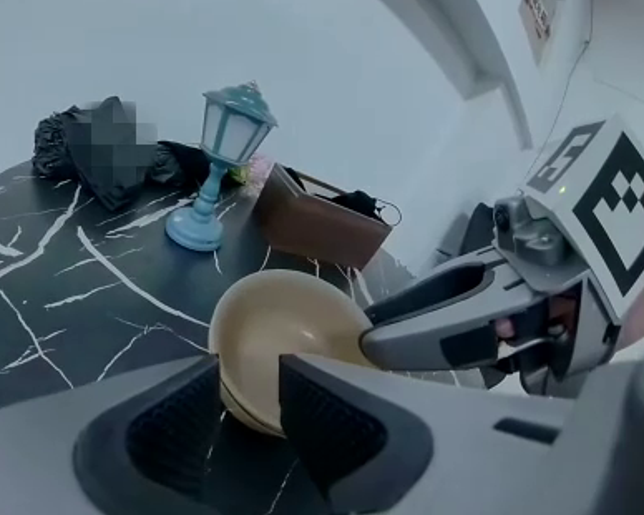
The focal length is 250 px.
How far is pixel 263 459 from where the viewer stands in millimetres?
141

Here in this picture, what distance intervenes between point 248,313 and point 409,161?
0.994m

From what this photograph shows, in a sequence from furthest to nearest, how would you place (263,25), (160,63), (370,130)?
(370,130)
(263,25)
(160,63)

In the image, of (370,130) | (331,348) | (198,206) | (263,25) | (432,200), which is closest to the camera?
(331,348)

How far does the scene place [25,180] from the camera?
153 millimetres

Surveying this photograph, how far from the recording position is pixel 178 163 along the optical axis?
1.079 ft

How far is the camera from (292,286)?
0.183m

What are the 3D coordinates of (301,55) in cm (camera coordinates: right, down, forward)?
(-2.3, -49.2, 50.9)

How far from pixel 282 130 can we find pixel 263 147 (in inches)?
2.78

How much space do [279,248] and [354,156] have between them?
22.52 inches

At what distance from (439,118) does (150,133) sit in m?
1.028

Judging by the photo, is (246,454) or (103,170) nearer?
(246,454)

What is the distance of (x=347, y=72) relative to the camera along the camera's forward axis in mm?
604

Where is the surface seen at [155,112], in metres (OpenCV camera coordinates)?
(-0.347, -0.321, 0.406)

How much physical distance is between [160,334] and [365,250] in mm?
358

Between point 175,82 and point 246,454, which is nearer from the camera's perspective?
point 246,454

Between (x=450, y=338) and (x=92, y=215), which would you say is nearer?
(x=450, y=338)

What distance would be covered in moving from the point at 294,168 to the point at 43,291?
678 mm

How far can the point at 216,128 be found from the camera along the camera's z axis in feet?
0.664

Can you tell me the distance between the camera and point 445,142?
3.372 feet

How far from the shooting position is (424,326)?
13.9cm

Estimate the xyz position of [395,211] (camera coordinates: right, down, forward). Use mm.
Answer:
(334, -199, 1136)

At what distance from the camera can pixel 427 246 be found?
54.66 inches
